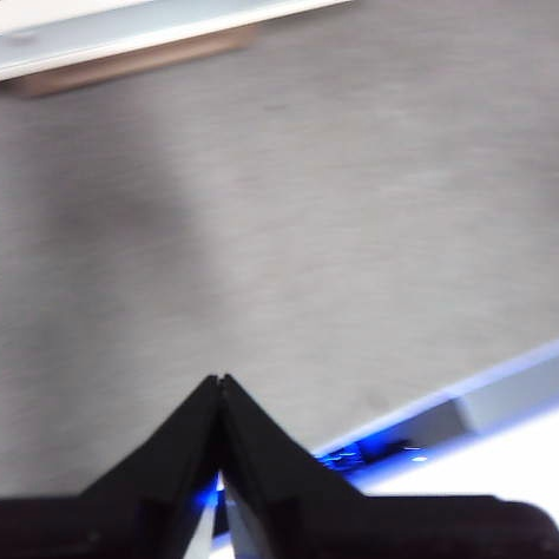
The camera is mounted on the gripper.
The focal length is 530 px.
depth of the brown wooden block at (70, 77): 0.30m
